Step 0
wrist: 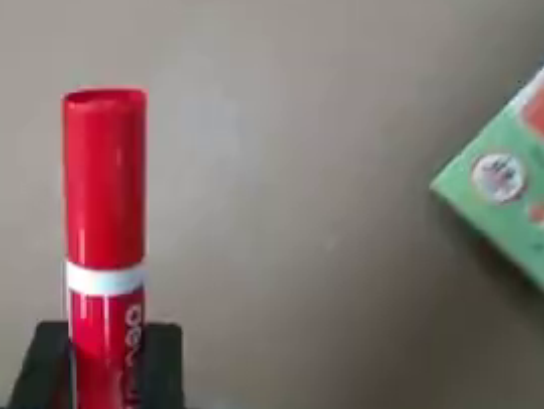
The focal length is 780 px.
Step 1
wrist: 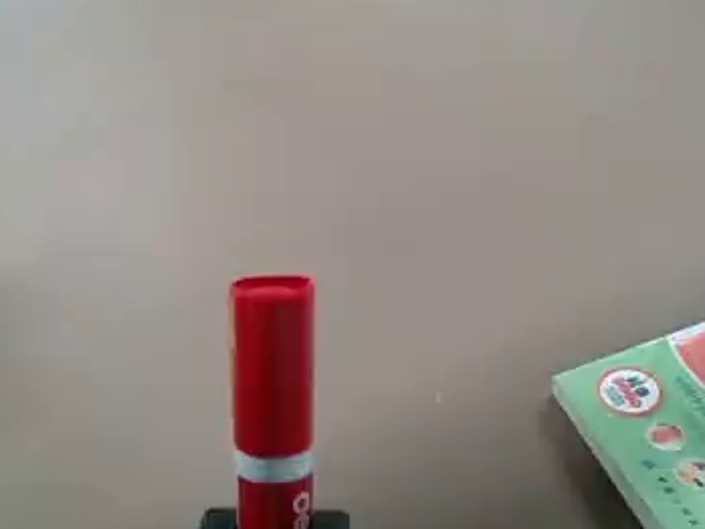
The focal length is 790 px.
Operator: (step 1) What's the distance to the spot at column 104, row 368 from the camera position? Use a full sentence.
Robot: From the lens, the spot at column 104, row 368 is about 46.7 cm away.
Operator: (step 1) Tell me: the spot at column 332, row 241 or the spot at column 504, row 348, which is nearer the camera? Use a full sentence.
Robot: Of the spot at column 332, row 241 and the spot at column 504, row 348, the shallower in depth is the spot at column 504, row 348.
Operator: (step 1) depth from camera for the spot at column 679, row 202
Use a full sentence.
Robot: The camera's distance to the spot at column 679, row 202 comes out to 48.0 cm.
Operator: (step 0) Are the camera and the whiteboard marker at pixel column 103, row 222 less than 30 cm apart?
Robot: Yes
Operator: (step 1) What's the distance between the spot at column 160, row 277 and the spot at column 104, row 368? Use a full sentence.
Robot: As the crow flies, the spot at column 160, row 277 to the spot at column 104, row 368 is 8.0 cm.
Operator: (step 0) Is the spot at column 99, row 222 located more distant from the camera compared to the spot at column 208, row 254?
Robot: No
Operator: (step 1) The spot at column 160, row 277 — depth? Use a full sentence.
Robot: Judging by eye, the spot at column 160, row 277 is 52.2 cm from the camera.
